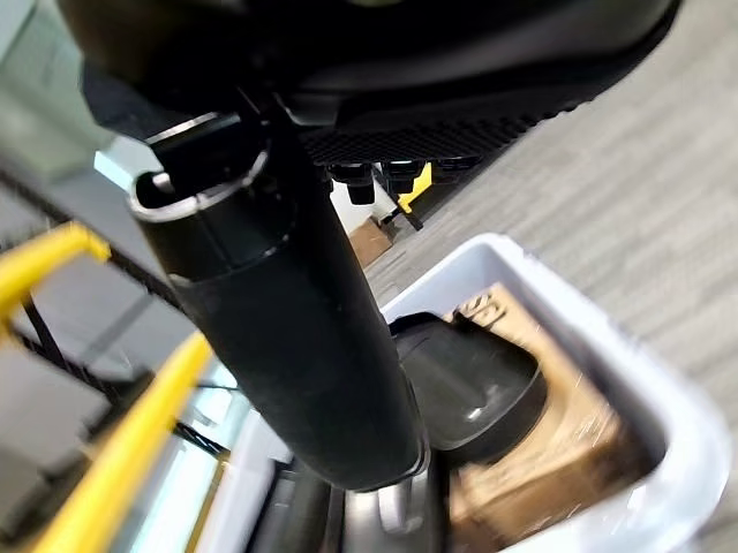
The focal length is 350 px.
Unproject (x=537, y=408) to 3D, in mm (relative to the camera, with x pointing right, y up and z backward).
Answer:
(169, -119, -342)

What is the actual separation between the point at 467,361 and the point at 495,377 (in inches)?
1.82

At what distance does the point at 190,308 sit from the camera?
0.061m

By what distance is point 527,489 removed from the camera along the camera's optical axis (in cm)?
30.9

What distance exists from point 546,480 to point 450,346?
199mm

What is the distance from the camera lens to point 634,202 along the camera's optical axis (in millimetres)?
1055

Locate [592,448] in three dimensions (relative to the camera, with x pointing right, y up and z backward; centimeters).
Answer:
(18.9, -13.5, -29.1)

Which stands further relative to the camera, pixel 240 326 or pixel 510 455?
pixel 510 455

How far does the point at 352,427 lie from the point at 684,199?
1.259 meters

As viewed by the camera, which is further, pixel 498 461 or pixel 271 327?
pixel 498 461

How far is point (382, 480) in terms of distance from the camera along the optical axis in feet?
0.297

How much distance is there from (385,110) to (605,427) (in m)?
0.345

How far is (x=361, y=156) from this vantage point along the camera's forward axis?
7.0 centimetres

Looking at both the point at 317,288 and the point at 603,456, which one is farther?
the point at 603,456

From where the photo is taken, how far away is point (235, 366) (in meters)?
0.066

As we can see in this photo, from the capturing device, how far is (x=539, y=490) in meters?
0.306

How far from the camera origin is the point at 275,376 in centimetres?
6.6

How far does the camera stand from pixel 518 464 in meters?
0.323

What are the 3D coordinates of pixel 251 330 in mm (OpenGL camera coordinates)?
(-20, -7, -61)

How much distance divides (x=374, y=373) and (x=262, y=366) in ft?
0.077

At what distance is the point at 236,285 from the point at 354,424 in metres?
0.040
